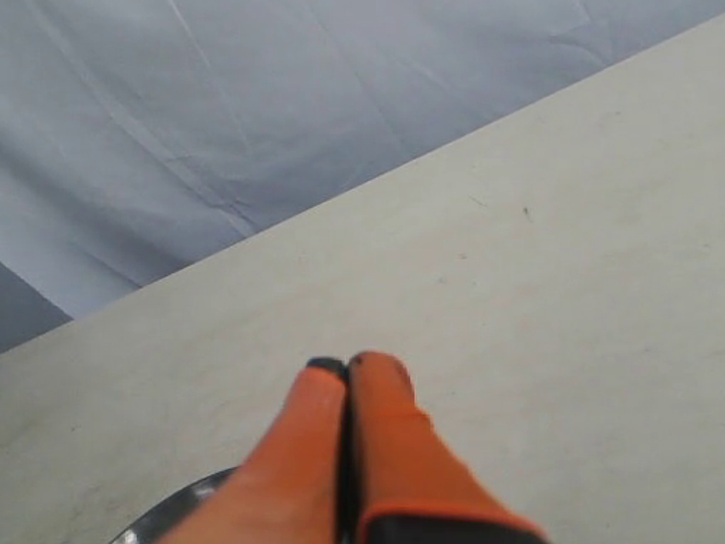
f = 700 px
nearer of point [529, 510] and point [50, 238]: Point [529, 510]
point [396, 348] depth (from camera): 478 mm
lens-to-point [577, 13] distance: 664 mm
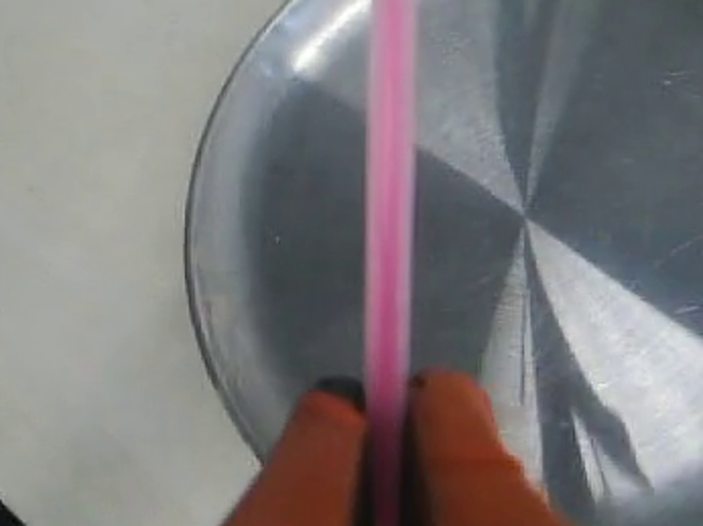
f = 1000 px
nearer of point [246, 315] and point [360, 504]: Point [360, 504]
point [368, 45] depth (from camera): 400 mm
lens-to-point [578, 100] distance: 380 mm
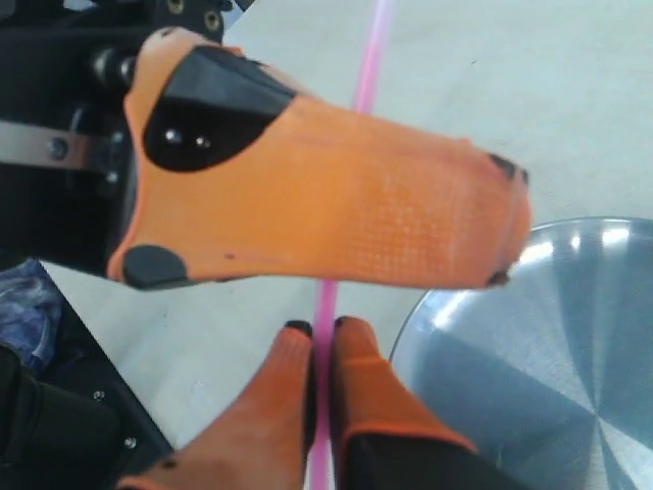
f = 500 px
nearer of point [430, 49] and point [154, 237]: Point [154, 237]
point [228, 471] depth (from camera): 61 mm
lens-to-point [179, 57] distance: 88 mm
